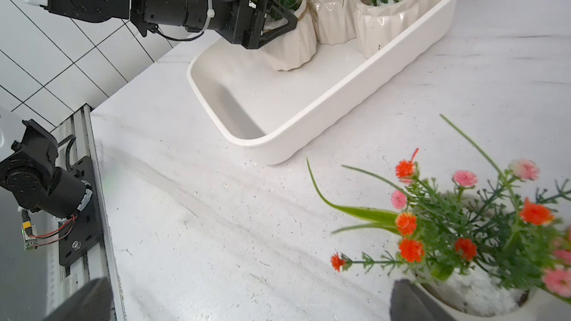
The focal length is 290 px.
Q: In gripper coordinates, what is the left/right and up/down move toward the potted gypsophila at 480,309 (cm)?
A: right: 13.3 cm, then down: 7.1 cm
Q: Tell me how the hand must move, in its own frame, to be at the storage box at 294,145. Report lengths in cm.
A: right: 5.4 cm, then down: 8.7 cm, then forward: 25.1 cm
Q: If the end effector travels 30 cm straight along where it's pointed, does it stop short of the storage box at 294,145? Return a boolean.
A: false
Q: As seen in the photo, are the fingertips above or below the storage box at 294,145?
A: below
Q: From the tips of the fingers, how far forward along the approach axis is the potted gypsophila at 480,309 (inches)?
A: 1.7 in
